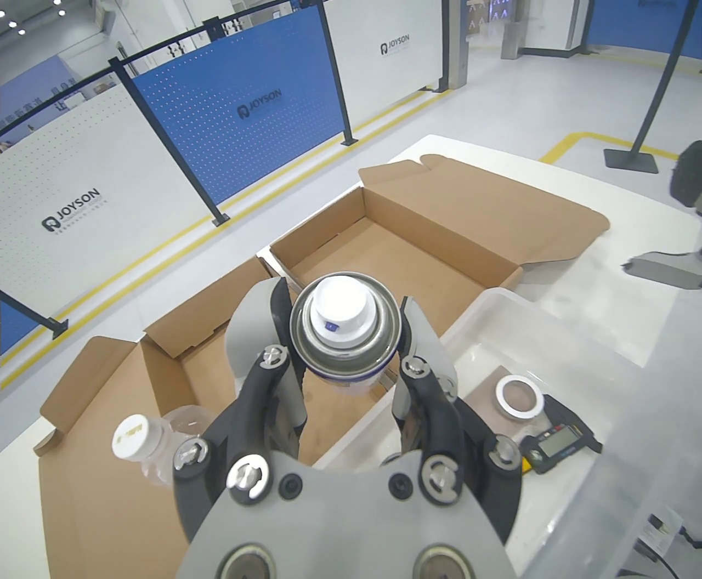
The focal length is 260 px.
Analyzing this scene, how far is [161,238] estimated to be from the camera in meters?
2.048

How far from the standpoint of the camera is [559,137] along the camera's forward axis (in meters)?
1.810

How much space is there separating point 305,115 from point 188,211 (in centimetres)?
127.1

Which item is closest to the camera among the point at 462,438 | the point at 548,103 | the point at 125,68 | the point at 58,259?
the point at 462,438

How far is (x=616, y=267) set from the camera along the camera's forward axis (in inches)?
14.39

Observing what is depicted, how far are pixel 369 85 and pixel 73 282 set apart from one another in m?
2.957

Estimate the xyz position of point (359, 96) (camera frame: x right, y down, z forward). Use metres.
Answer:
(0.125, -1.900, 2.374)

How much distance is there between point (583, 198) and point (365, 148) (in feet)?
7.327

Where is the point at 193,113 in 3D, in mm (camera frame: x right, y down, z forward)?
(-1053, -1293, 1729)

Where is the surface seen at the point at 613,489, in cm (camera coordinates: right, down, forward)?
(26.5, 18.7, 22.8)

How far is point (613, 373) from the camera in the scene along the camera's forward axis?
22.9cm

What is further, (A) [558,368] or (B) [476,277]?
(B) [476,277]

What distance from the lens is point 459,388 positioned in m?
0.319

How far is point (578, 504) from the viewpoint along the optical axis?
0.231 m

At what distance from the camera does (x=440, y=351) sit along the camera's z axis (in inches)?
4.00

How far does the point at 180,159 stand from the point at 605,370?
95.02 inches

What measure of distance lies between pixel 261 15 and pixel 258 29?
0.209 metres

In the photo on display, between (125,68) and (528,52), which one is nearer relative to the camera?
(125,68)

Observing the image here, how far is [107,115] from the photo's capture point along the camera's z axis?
1.471 meters

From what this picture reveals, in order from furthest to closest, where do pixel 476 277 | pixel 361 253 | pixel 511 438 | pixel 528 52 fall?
pixel 528 52 → pixel 361 253 → pixel 476 277 → pixel 511 438

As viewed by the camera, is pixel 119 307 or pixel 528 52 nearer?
pixel 119 307

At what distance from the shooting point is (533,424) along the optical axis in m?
0.279

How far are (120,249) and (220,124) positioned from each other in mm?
1192
